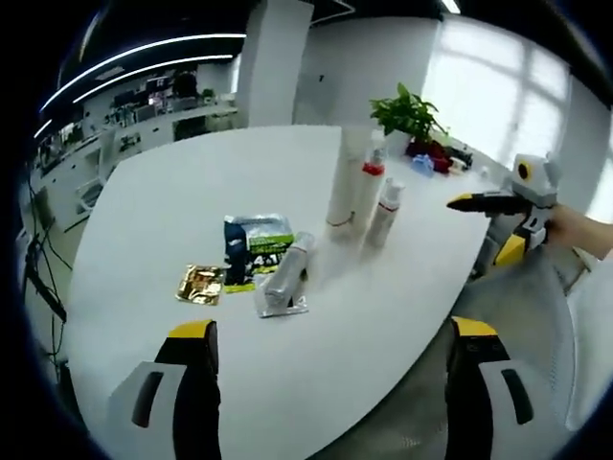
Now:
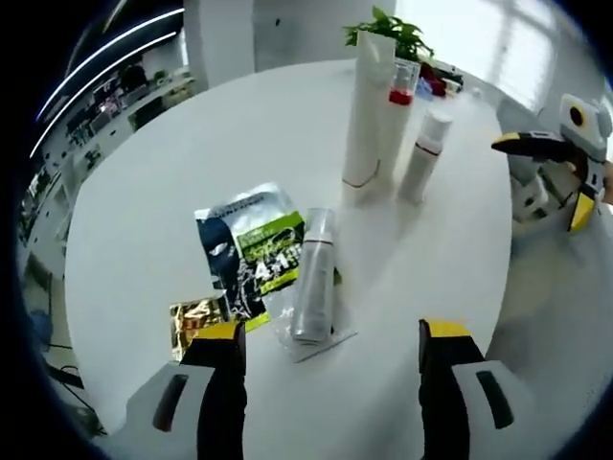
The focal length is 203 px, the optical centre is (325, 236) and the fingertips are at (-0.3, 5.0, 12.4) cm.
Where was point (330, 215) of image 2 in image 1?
[311, 238]
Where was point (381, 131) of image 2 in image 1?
[356, 191]
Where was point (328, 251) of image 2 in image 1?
[302, 255]
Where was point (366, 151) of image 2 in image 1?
[342, 203]
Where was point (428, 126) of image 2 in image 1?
[387, 190]
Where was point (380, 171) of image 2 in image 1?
[355, 219]
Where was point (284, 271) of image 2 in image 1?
[273, 264]
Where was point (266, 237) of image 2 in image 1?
[268, 243]
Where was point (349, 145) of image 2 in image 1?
[331, 197]
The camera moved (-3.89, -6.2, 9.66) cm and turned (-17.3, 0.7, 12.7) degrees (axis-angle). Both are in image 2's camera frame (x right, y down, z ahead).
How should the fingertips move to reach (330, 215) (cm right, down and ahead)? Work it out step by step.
In image 1: (311, 238)
Lens distortion: small
Without the rotation = (311, 238) rotated by (17.3, -0.7, -12.7) degrees = (302, 179)
Shift in y = 179 - 215 = -36 px
Pixels from centre = 179 - 236 = -57 px
Depth = (focal length * move down - pixels from centre * move ahead) / shift = (203 * (-6.2) - (-57) * 9.66) / (-36) = (-1258.6 - (-550.62)) / (-36) = -707.98 / (-36) = 19.7 cm
Right of the camera = (x - centre x) * depth / focal length = (330 - 325) * 19.7 / 203 = 0.5 cm
Down from the camera = (y - centre y) * depth / focal length = (215 - 236) * 19.7 / 203 = -2.0 cm
Offset = (right, down, depth) - fingertips = (0.5, -2.0, 19.7) - (-0.3, 5.0, 12.4) = (0.8, -7.0, 7.3) cm
Between the fingers? no
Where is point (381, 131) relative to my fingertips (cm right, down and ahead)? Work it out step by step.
In image 1: (356, 191)
Lens distortion: too large to triangulate
Estimated depth ≈ 18.4 cm
Right of the camera ≈ 5.7 cm
Down from the camera ≈ -10.8 cm
Offset = (right, down, depth) - fingertips = (5.7, -10.8, 18.4) - (-0.3, 5.0, 12.4) = (6.0, -15.8, 6.0) cm
Between the fingers? no
